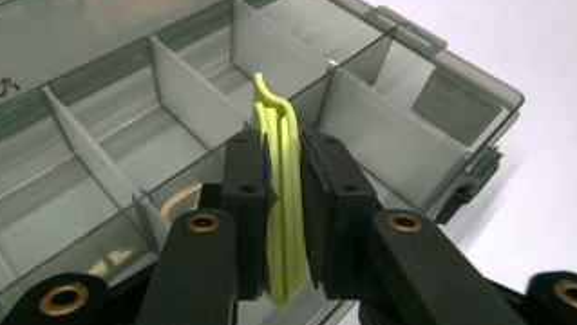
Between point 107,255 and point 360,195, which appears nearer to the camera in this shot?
point 360,195

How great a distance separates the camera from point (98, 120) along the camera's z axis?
6.96 inches

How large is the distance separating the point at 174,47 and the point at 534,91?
20.8 centimetres

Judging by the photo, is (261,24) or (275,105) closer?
(275,105)

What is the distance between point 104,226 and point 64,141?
81 millimetres

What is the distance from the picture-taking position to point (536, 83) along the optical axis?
24.8 cm

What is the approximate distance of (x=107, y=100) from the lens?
171mm

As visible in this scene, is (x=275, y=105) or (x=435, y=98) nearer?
(x=275, y=105)

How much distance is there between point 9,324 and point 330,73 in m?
0.140

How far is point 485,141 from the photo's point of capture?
0.503 ft

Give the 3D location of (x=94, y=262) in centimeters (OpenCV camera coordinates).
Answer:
(-6.4, 3.3, 12.4)

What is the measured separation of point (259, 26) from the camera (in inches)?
7.28

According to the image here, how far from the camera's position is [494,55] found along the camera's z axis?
0.259 meters

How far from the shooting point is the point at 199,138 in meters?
0.183

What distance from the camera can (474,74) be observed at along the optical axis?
181mm

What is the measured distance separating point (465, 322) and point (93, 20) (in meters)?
0.246

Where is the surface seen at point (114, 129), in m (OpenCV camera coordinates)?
(-0.083, -0.016, 0.181)
